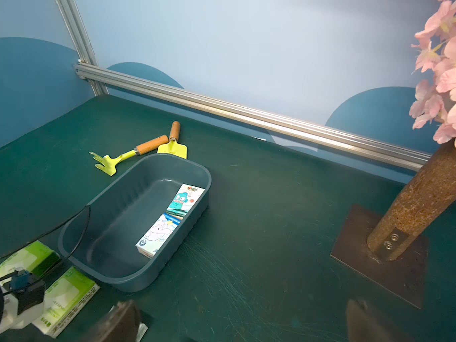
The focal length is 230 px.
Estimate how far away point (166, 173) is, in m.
0.494
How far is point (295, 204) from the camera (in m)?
0.490
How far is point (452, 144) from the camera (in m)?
0.261
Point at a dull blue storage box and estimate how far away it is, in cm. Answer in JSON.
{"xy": [132, 202], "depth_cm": 45.3}
